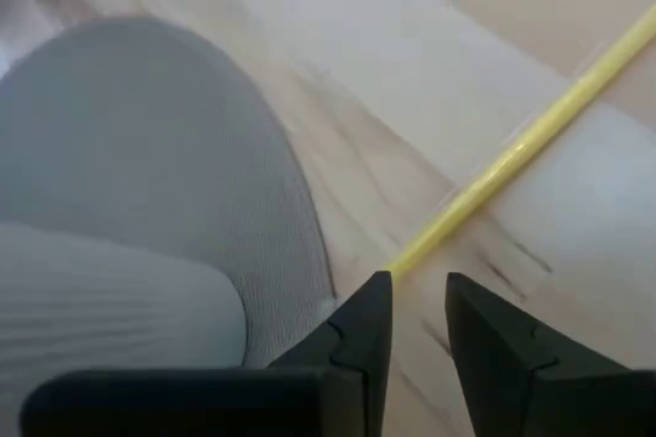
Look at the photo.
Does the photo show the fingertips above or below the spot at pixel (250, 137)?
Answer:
below
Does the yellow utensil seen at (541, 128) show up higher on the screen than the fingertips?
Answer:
yep
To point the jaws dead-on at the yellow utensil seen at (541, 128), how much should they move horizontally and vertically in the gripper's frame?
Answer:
right 0.033 m and up 0.042 m
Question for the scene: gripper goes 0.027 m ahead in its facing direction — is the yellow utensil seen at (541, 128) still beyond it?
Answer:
nope
